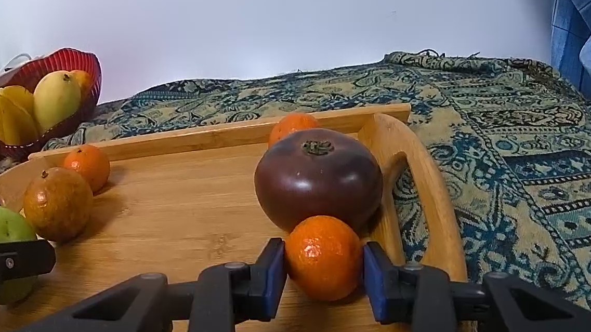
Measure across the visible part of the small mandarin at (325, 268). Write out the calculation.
Actual size: about 3.2 cm
Endpoints: (321, 215), (328, 302)
Size in pixels = sqrt((328 - 321)^2 + (302 - 215)^2) = 87 px
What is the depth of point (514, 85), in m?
0.405
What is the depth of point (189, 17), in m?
0.609
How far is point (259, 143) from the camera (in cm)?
30.1
